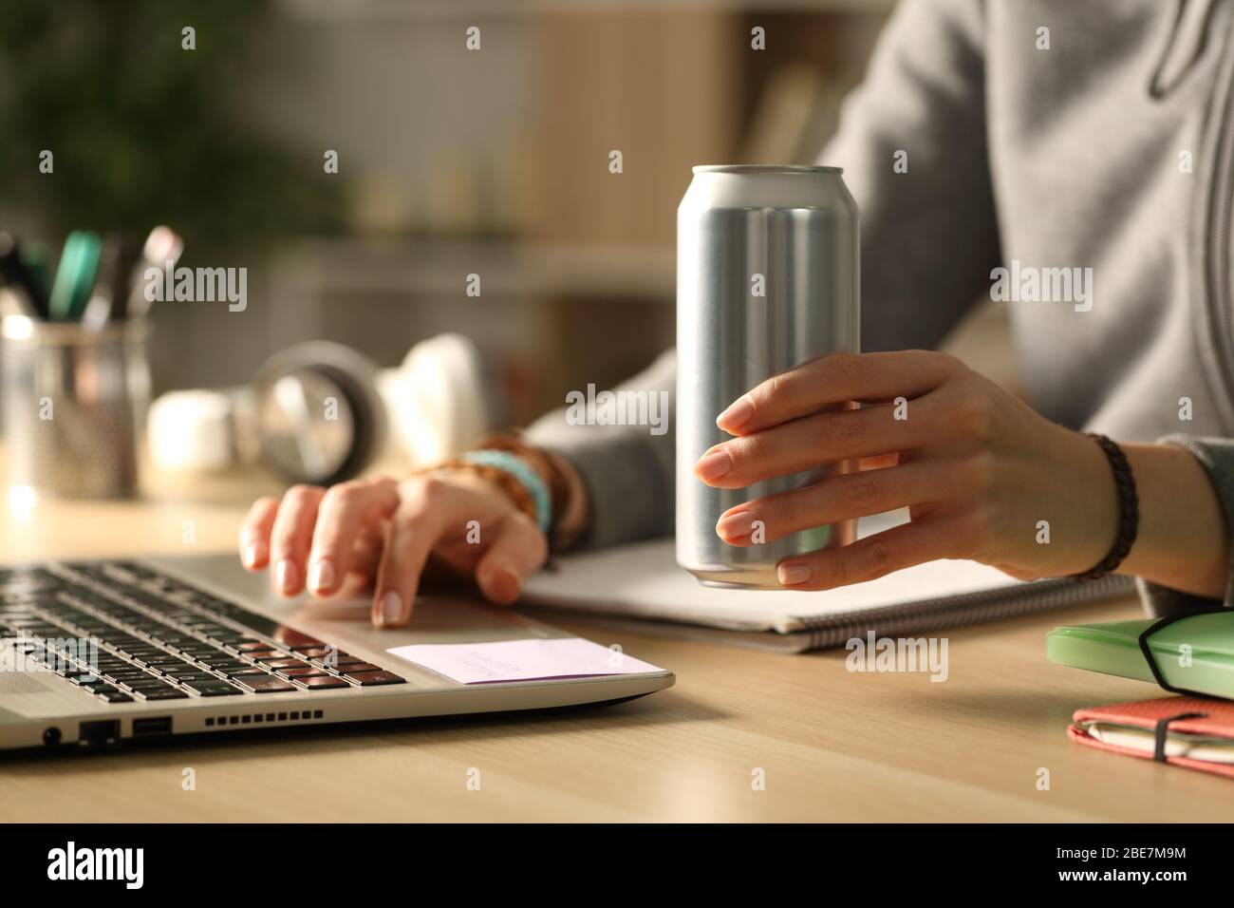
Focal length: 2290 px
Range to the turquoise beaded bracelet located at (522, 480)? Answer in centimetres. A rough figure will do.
101 cm
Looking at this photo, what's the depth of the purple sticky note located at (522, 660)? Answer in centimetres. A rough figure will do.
82 cm
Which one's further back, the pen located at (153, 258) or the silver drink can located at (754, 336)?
the pen
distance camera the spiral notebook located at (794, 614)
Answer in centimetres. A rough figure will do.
88 cm
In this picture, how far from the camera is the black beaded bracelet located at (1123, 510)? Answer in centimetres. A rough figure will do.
85 cm
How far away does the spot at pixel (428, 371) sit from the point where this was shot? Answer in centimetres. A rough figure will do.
137 cm
